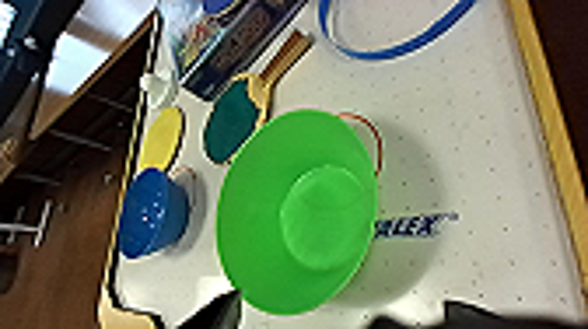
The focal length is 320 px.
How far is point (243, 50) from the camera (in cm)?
52.8
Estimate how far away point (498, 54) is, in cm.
28.9
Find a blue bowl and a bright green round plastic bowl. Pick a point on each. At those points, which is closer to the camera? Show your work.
Blue bowl: pixel (155, 236), depth ≈ 48.1 cm
Bright green round plastic bowl: pixel (299, 197), depth ≈ 40.0 cm
Compare the depths: 40.0 < 48.1
Closer to the camera: bright green round plastic bowl
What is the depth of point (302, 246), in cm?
37.7
